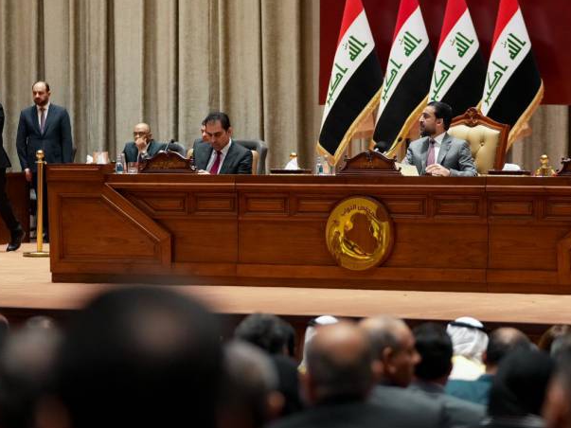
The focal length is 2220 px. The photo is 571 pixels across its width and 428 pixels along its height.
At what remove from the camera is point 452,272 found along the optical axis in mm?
13300

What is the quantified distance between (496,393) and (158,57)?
20.2m

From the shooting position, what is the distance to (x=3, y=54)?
25.5m

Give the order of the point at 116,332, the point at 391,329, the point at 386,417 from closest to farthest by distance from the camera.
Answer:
1. the point at 116,332
2. the point at 386,417
3. the point at 391,329

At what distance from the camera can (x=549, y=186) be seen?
42.9 ft

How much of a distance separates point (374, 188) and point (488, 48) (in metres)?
6.93

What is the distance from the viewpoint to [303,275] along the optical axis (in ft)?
44.8

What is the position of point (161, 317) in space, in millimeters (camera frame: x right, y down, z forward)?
(-107, 90, 1923)

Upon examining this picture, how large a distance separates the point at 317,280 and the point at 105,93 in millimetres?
11596

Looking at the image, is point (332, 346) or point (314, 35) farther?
point (314, 35)

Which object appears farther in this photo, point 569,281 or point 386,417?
point 569,281

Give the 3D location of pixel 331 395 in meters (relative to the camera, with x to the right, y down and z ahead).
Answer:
(0.09, 0.34, 4.14)

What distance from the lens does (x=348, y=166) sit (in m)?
13.7

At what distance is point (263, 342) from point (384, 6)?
574 inches

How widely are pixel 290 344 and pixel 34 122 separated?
14.2 meters

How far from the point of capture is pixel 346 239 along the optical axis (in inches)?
530

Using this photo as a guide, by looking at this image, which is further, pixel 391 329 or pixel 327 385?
pixel 391 329

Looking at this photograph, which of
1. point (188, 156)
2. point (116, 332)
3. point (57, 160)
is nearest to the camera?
point (116, 332)

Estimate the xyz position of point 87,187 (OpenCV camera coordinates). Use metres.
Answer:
(-1.25, -0.16, 14.09)

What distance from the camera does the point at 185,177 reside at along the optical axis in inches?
555

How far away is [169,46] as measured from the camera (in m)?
24.6

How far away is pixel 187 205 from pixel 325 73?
674 centimetres

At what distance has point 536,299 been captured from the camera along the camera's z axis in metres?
12.6
